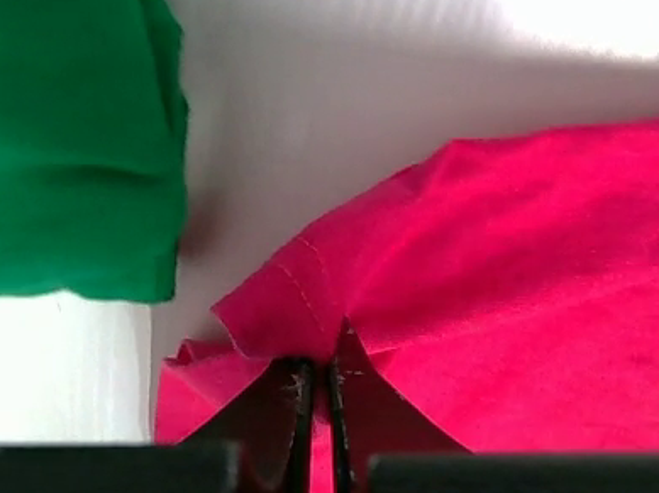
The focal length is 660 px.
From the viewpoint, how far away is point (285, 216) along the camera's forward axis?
193 mm

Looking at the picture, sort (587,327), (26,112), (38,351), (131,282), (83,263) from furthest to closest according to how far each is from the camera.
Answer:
(38,351), (587,327), (131,282), (83,263), (26,112)

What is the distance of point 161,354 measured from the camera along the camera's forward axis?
0.236 meters

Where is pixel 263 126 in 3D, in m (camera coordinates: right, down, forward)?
(-0.018, -0.032, 0.176)

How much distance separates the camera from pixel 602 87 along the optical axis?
16.3cm

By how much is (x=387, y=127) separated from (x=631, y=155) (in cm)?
6.4

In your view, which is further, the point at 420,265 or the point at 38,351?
the point at 38,351

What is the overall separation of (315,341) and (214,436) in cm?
4.5

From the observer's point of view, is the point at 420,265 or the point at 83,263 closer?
the point at 83,263

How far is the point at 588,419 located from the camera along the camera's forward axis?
0.766 ft

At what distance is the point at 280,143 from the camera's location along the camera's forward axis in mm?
178

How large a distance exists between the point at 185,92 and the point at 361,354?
90 mm

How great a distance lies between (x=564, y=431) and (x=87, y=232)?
179 mm

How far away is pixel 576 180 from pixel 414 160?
44 mm

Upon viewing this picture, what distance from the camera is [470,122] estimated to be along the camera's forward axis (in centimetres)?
17.1

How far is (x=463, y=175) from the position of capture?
0.577ft

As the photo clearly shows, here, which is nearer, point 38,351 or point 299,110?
point 299,110

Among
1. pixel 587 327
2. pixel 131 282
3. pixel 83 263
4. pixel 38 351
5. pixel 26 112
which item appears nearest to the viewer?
pixel 26 112

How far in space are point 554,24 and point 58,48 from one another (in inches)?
4.29

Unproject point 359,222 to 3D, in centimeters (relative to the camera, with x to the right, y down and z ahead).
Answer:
(0.8, -0.7, 17.5)

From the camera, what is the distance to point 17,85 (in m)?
0.120

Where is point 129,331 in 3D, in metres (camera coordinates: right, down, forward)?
(-0.070, 0.029, 0.229)

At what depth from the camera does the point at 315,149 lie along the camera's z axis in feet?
0.588
